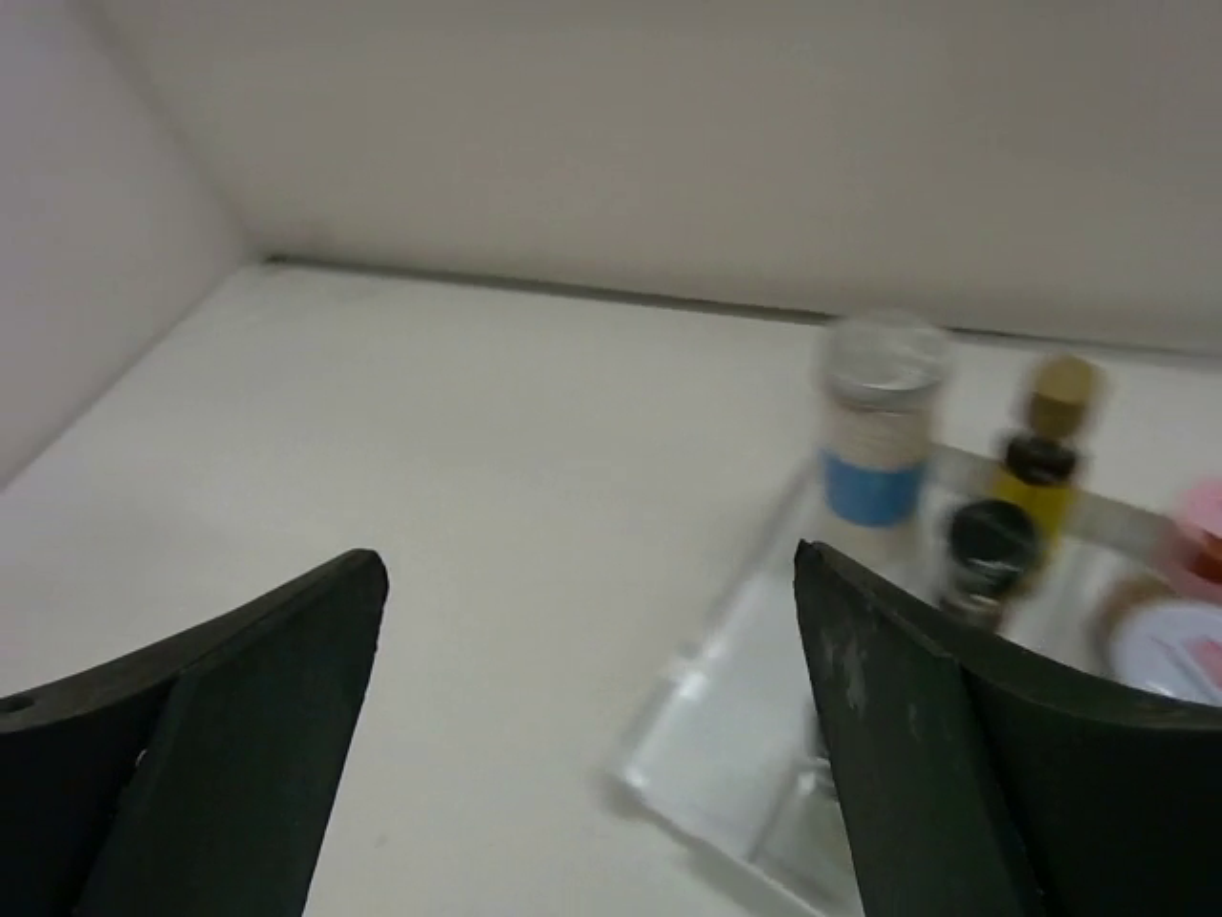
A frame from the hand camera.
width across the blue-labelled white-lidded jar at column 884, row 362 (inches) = 2.2
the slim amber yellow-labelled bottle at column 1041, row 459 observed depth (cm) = 33.1
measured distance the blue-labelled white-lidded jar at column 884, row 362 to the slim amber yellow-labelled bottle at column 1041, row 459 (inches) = 3.2
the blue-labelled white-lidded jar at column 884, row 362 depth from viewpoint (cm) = 33.3
